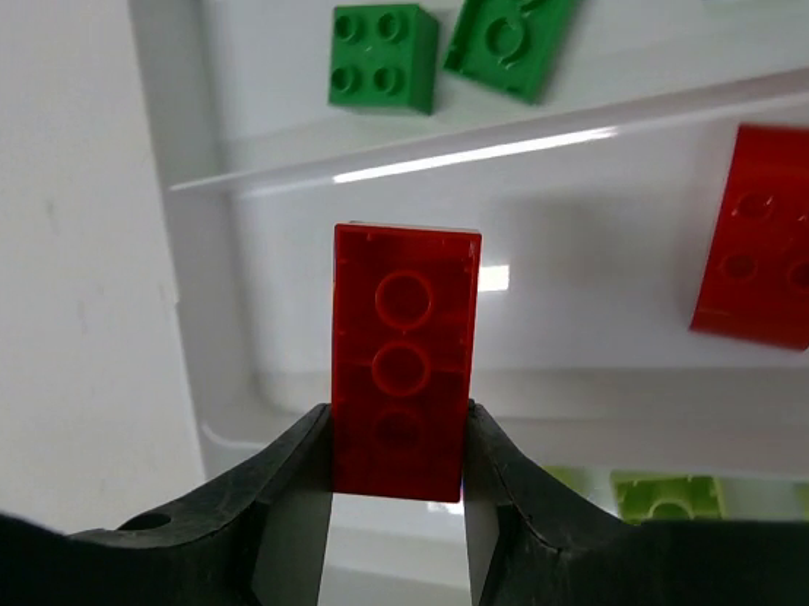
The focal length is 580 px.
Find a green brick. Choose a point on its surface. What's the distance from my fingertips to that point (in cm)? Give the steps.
Where the fingertips would meet: pixel (397, 418), depth: about 14.9 cm
Green brick: pixel (383, 67), depth: about 18.6 cm
Ahead = object depth - fingertip depth = 18.6 - 14.9 = 3.7 cm
Right of the fingertips: about -0.6 cm
Down from the fingertips: about -10.9 cm
Straight-line distance = sqrt(ahead^2 + right^2 + down^2) = sqrt(3.7^2 + (-0.6)^2 + (-10.9)^2) = 11.5 cm
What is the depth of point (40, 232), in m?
0.307
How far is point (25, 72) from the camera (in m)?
0.288
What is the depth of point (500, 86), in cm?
17.9
